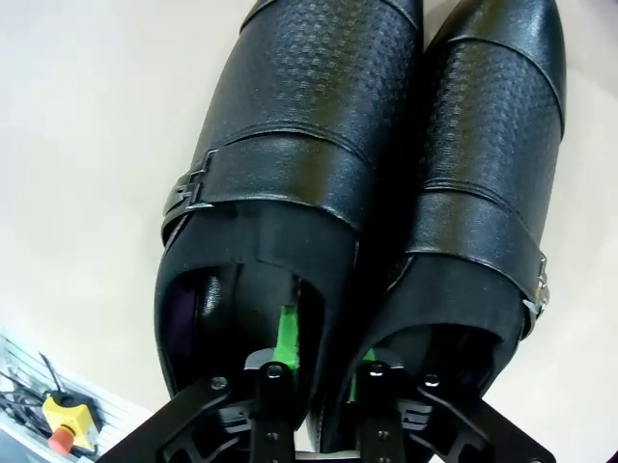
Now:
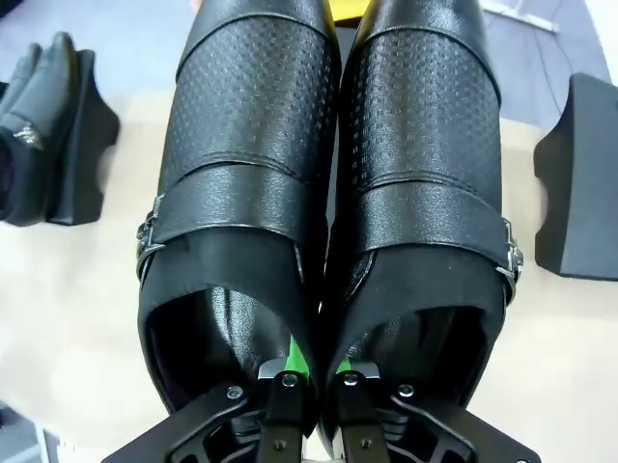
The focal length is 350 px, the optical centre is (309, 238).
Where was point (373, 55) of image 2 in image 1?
moved
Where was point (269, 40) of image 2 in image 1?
moved
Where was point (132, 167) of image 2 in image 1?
out of view
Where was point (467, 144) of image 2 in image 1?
moved
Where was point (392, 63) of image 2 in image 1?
moved
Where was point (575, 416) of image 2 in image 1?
[600, 334]
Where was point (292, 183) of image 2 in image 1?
moved
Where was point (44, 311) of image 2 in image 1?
out of view
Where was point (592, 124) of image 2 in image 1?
out of view
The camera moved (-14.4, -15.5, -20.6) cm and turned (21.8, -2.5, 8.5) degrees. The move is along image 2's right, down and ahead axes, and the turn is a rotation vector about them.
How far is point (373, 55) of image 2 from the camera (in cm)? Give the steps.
Same point in image 1: it moved, so can't triangulate
Depth by eye ≈ 11.8 cm
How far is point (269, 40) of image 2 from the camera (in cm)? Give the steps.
Same point in image 1: it moved, so can't triangulate
Depth by eye ≈ 11.4 cm
